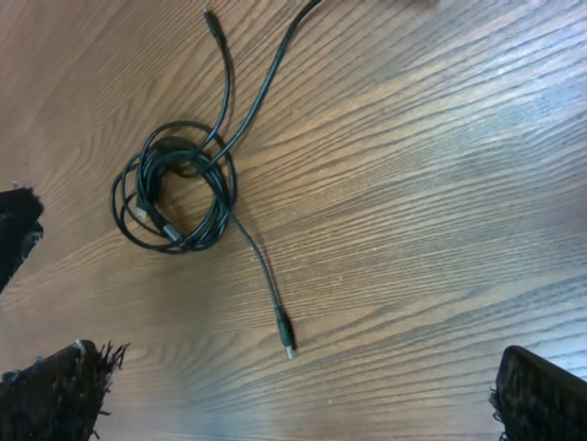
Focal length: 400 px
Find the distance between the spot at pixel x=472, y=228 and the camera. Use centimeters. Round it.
27 centimeters
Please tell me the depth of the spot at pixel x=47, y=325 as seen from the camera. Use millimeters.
707 millimeters
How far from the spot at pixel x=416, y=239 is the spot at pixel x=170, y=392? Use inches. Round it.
16 inches
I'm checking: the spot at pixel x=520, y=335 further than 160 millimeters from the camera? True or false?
true
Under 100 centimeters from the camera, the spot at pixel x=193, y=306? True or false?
true
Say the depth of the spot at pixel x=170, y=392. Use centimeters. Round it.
53 centimeters
